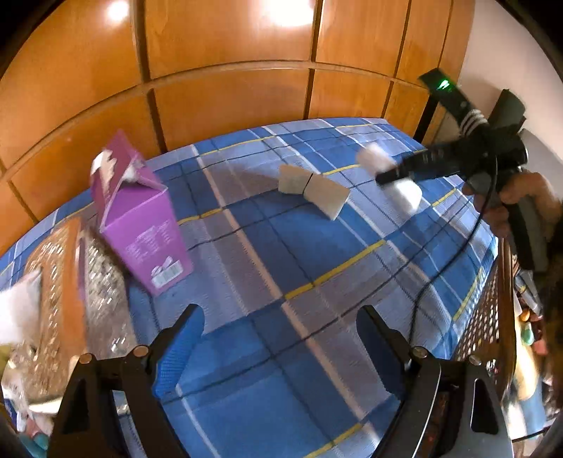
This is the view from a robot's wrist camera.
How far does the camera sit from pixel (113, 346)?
115 mm
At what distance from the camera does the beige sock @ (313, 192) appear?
299 mm
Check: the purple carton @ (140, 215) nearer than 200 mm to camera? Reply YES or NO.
YES
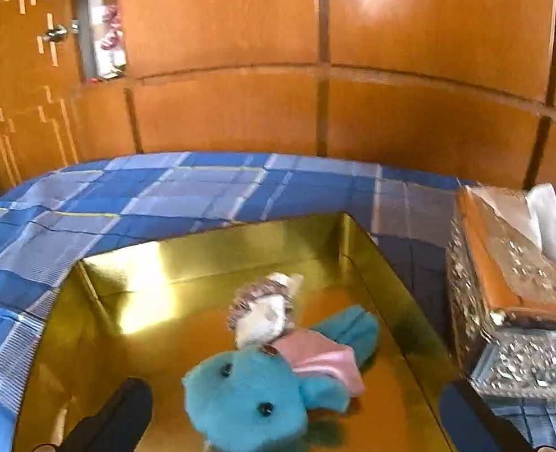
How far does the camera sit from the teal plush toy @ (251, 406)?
163 mm
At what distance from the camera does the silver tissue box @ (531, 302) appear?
154 mm
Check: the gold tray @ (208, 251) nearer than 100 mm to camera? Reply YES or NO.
NO
